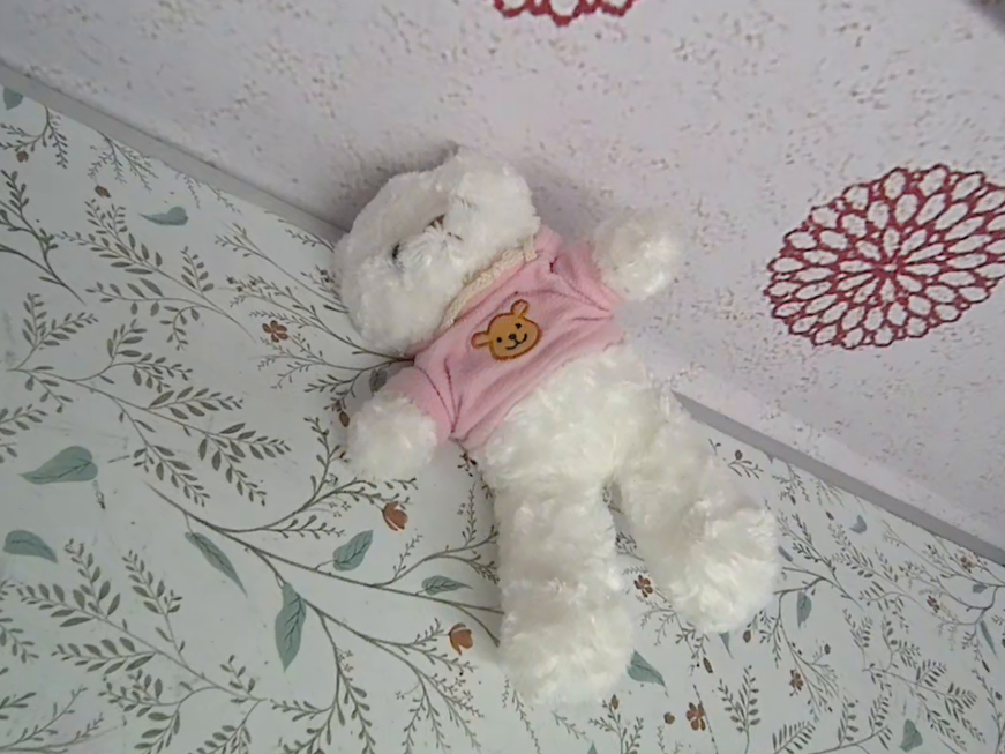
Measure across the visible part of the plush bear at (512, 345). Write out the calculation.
Physical span ≈ 28.8 cm
Opposite edges: (451, 158), (621, 676)
Span in the image = √((621 - 451)² + (676 - 158)²) = 545 px
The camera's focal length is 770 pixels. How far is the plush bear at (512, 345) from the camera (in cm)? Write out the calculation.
Depth = focal length × physical span / span in the image = 770 × 28.8 / 545 = 40.7 cm
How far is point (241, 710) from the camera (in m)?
0.35
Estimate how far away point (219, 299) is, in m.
0.45
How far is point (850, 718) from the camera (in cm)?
54.1
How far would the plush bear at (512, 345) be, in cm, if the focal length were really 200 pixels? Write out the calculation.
Depth = focal length × physical span / span in the image = 200 × 28.8 / 545 = 10.6 cm
